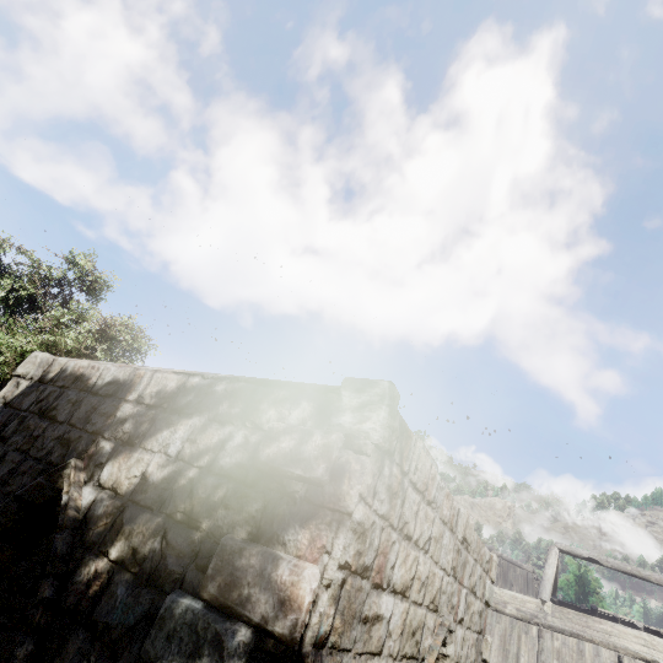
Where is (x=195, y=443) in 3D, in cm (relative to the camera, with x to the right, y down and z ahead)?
(-119, 101, 350)

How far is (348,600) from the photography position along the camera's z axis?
253 cm

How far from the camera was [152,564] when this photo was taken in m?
2.92

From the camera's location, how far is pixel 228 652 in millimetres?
2253

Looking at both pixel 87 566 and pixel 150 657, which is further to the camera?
pixel 87 566

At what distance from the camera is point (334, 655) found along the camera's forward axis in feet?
7.86

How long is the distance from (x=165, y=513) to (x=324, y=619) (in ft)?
5.12

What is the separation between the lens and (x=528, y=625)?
14.2 meters

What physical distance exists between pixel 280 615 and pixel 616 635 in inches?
672

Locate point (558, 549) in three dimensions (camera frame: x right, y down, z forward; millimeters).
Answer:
(11102, 10750, 18823)

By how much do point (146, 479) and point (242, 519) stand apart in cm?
118

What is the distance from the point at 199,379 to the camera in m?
4.04

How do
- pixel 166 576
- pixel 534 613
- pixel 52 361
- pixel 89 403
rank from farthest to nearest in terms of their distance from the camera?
pixel 534 613 → pixel 52 361 → pixel 89 403 → pixel 166 576

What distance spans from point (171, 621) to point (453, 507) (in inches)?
128

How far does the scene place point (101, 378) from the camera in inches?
192

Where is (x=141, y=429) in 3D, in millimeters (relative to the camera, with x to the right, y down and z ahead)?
(-1866, 985, 3945)

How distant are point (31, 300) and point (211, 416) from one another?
925 cm

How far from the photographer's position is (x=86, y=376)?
5.07 m

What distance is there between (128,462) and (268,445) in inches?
62.8

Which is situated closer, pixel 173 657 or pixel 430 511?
pixel 173 657

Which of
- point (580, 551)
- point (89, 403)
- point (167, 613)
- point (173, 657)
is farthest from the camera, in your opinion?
point (580, 551)

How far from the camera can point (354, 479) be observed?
2.66 metres

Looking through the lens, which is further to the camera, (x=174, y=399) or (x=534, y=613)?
(x=534, y=613)
